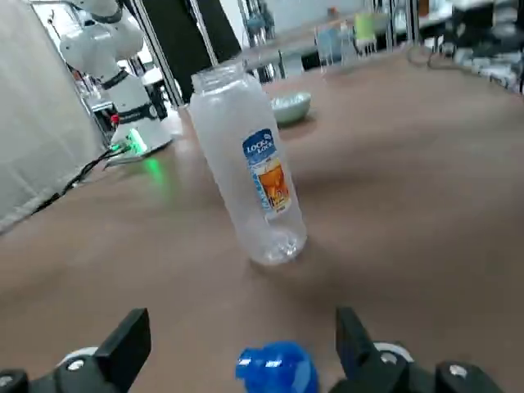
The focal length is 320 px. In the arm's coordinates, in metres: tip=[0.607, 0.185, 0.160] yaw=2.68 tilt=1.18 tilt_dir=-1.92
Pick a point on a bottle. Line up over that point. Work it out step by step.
Bottle: pixel (230, 108)
Spot straight below the gripper: below the image
Gap right in the image ≈ -0.009 m
Gap up in the image ≈ 0.212 m
Image right, in the arm's axes = (cos(yaw), sin(yaw)) = (cos(2.68), sin(2.68)) = (-0.895, 0.445)
Image up, in the arm's axes = (-sin(yaw), cos(yaw)) = (-0.445, -0.895)
Move = gap right × image right + gap up × image up = -0.009 × (-0.895, 0.445) + 0.212 × (-0.445, -0.895) = (-0.086, -0.194) m
Target = tip + move = (0.607, 0.185) + (-0.086, -0.194) = (0.521, -0.009) m
Length of the move = √((-0.086)² + (-0.194)²) = 0.212 m
Lined up before moving (within 0.02 m)? 0.212 ≥ 0.02, so no
